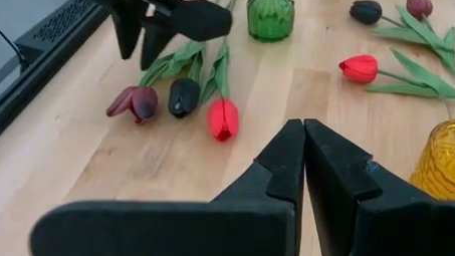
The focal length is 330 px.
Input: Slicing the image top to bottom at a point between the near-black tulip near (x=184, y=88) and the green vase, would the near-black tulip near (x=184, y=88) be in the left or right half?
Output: left
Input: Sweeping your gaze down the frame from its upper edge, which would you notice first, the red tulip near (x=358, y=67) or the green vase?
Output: the green vase
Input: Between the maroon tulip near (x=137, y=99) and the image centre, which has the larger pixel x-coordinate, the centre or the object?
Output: the centre
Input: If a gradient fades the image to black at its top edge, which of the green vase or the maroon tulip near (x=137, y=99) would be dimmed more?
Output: the green vase
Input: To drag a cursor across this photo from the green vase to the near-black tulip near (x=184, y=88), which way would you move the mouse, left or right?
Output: left
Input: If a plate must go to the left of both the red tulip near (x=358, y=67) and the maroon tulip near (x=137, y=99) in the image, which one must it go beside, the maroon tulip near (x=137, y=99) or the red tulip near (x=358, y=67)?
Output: the maroon tulip
